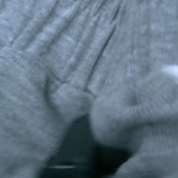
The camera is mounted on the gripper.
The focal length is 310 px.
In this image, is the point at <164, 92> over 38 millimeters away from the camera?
yes

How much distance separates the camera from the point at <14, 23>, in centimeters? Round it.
The camera is separated from the point at <14, 23> by 11 centimeters.

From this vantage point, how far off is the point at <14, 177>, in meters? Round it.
The z-distance from the camera to the point at <14, 177> is 0.09 meters.

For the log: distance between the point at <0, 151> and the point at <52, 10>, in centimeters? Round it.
The Euclidean distance from the point at <0, 151> to the point at <52, 10> measures 5 centimeters.

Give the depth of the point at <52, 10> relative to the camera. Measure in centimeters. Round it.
Seen from the camera, the point at <52, 10> lies at a depth of 11 centimeters.

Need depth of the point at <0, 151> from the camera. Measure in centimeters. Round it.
Seen from the camera, the point at <0, 151> lies at a depth of 10 centimeters.

